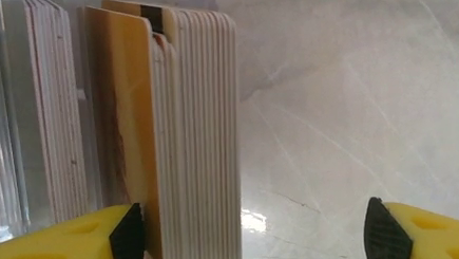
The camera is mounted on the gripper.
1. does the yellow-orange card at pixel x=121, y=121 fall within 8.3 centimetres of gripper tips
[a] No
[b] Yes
b
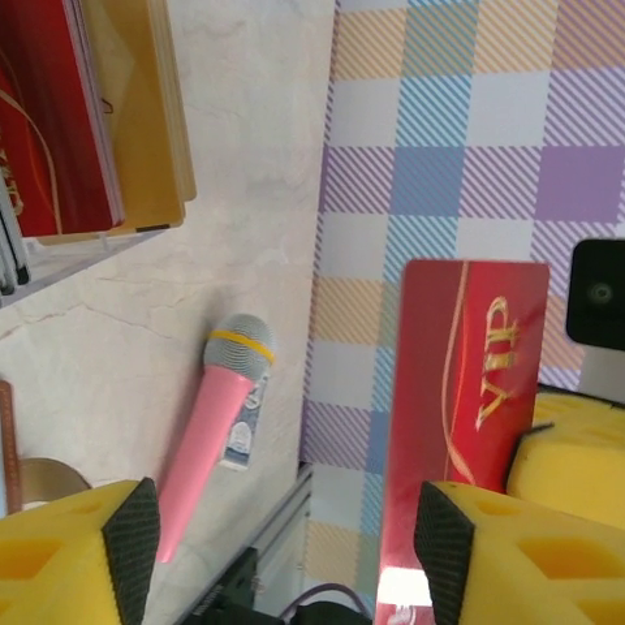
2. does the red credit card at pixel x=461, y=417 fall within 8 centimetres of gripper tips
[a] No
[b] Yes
b
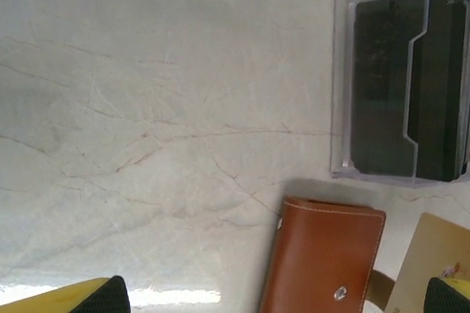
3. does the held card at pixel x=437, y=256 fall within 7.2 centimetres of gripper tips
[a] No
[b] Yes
a
